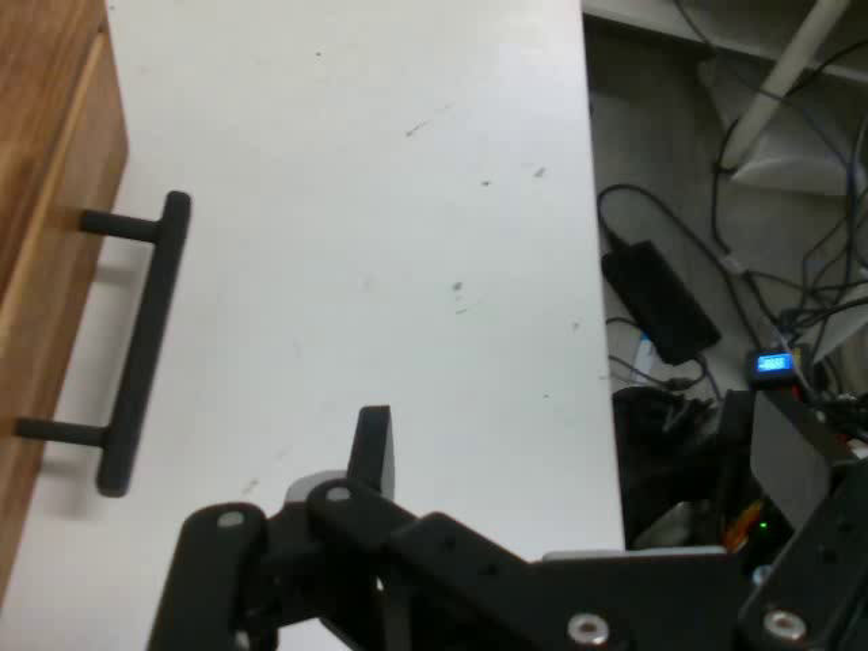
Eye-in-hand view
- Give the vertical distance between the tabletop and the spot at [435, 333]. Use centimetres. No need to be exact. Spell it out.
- zero centimetres
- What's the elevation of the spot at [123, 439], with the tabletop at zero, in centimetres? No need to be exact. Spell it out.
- seven centimetres
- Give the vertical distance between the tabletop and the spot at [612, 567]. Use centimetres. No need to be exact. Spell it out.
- thirty-five centimetres
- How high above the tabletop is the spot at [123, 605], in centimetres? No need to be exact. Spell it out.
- zero centimetres
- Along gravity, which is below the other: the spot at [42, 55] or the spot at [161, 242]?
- the spot at [161, 242]
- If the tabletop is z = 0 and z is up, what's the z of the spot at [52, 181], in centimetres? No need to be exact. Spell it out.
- twelve centimetres
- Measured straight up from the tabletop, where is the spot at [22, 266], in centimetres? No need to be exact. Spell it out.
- twelve centimetres
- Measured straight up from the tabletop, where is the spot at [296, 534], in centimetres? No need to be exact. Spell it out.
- thirty-two centimetres
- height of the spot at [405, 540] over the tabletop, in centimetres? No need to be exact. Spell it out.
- thirty-four centimetres
